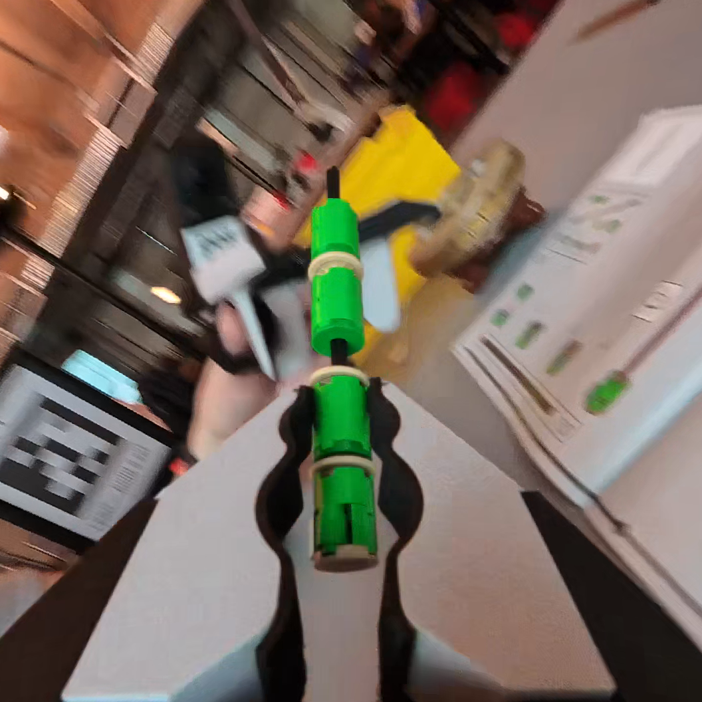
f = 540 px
What distance is the green bamboo stalk near (334,309) from the camera at in inches? Just the number.
6.1
What distance is pixel (163,403) from the camera at in inches? Just the number.
136.8
What distance is pixel (478,474) from the camera at in inches? Just the number.
3.9
What distance is pixel (648,19) from the camera at in inches? Just the number.
17.6
